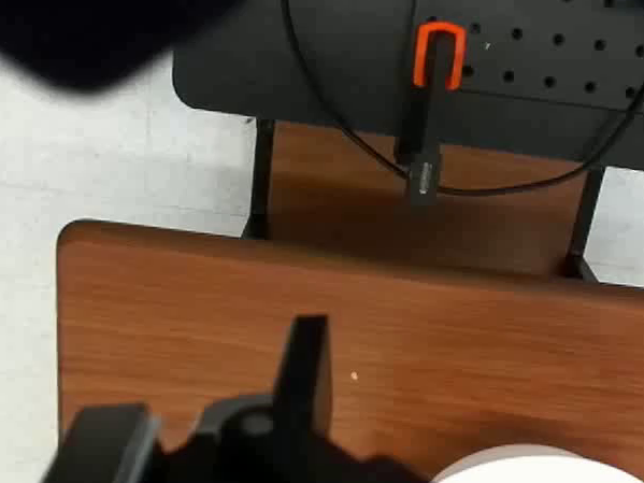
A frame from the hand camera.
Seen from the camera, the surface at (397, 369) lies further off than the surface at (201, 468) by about 41.0 cm.
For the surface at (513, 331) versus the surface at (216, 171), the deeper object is the surface at (216, 171).
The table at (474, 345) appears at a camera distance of 51.4 cm.
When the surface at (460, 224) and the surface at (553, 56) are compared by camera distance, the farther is the surface at (460, 224).
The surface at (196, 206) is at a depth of 135.0 cm.
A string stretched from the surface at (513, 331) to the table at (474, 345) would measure 2.7 cm.
